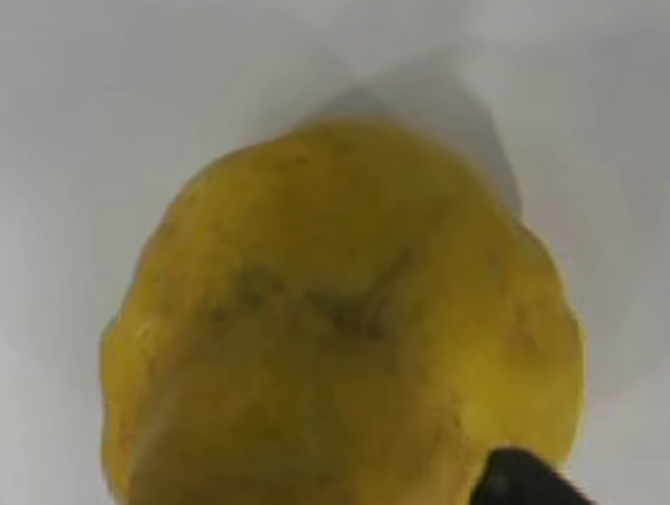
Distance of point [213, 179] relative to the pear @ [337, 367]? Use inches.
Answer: Looks like 1.7 inches.
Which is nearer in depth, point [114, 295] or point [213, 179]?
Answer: Point [213, 179], by the look of it.
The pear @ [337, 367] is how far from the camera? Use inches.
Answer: Somewhere near 5.9 inches.
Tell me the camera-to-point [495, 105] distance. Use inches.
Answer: The depth is 8.4 inches.
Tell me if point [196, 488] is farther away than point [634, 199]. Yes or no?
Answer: no
